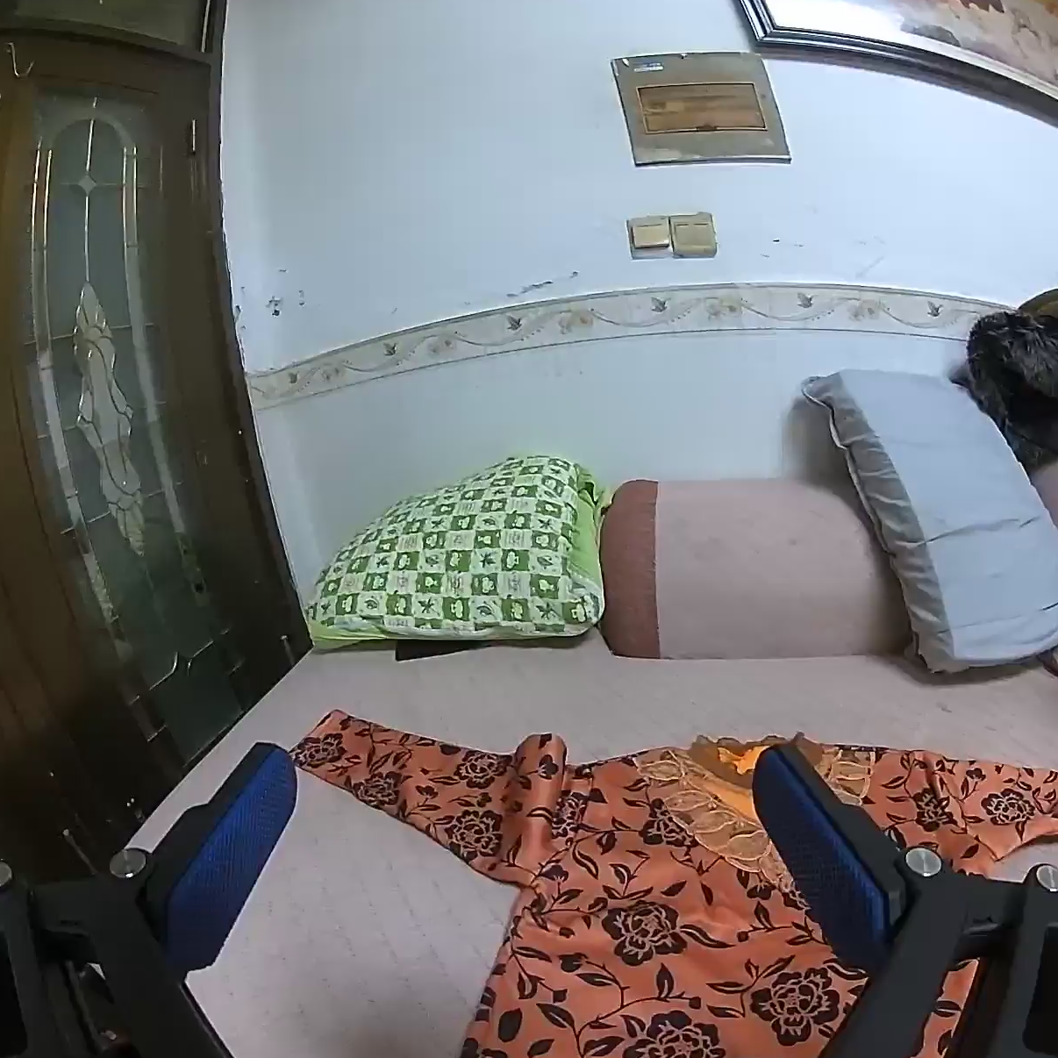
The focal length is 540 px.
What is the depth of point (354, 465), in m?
1.260
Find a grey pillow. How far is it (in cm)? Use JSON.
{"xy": [954, 515], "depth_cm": 61.0}
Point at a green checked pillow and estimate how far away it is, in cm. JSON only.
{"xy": [463, 554], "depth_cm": 86.9}
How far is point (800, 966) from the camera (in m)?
0.303
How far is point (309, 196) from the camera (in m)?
0.996
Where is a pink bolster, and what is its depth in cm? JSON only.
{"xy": [742, 573], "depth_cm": 79.7}
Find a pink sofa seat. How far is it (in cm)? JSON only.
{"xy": [365, 936], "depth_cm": 41.6}
